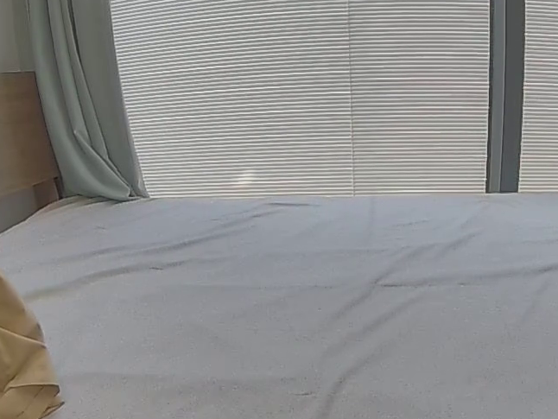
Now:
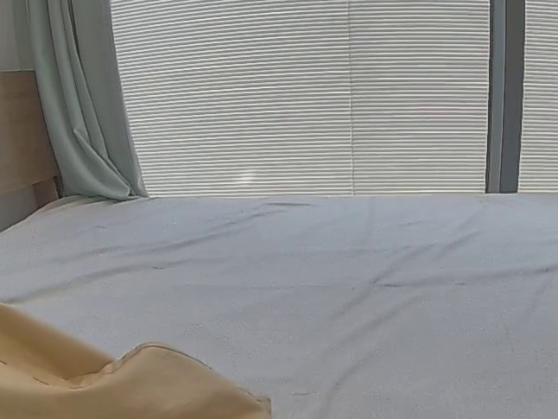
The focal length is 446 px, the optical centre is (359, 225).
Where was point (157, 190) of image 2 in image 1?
[159, 190]
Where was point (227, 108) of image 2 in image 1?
[228, 108]
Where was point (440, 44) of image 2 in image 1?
[441, 44]
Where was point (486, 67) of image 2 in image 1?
[487, 67]
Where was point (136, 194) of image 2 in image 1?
[136, 195]
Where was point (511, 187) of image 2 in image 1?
[512, 186]
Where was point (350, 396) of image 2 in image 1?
[351, 395]
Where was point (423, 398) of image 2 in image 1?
[424, 398]
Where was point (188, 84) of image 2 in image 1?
[189, 84]
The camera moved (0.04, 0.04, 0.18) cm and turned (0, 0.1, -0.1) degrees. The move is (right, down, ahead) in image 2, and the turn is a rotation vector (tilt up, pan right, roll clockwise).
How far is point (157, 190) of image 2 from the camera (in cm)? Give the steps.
Match in image 1: (159, 190)
Lens distortion: too large to triangulate
Depth by eye: about 157.0 cm
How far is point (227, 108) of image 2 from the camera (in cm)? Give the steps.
Match in image 1: (228, 108)
Lens distortion: too large to triangulate
Depth by eye: about 150.0 cm
